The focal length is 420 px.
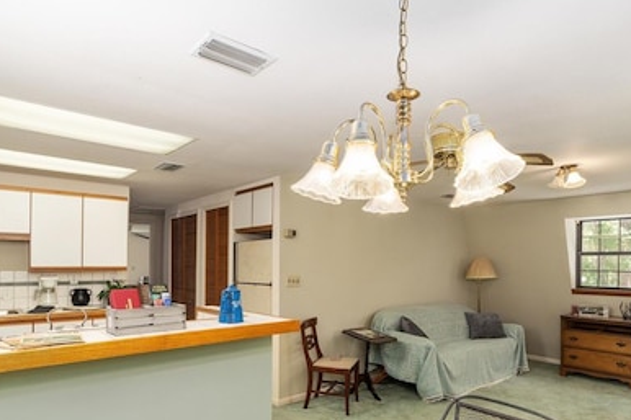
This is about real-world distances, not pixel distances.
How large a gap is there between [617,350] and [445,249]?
248cm

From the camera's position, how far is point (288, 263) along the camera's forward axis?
173 inches

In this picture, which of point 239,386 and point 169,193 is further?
point 169,193

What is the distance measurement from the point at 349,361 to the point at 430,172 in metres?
3.02

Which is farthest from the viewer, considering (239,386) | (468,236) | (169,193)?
(468,236)

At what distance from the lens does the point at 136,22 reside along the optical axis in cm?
171

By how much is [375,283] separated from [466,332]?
1562 millimetres

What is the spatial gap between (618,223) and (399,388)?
3720 mm

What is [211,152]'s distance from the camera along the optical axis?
358 centimetres

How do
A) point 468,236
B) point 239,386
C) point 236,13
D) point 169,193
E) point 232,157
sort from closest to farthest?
1. point 236,13
2. point 239,386
3. point 232,157
4. point 169,193
5. point 468,236

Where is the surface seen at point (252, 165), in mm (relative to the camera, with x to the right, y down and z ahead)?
(-609, -394, 4036)

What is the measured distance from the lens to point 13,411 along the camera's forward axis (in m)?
1.68

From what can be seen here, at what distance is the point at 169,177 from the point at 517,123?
3.37 metres

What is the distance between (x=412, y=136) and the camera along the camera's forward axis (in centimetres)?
308

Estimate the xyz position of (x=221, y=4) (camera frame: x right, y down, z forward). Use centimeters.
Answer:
(-35, -74, 161)

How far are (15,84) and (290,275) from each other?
286cm

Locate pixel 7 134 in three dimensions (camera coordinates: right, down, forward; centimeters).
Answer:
(-227, -53, 309)

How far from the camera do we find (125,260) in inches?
189

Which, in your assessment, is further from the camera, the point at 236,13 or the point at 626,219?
the point at 626,219

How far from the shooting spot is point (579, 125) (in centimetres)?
292

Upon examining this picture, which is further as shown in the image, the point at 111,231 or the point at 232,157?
the point at 111,231

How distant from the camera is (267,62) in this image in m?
2.04

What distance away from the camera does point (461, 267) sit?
670cm
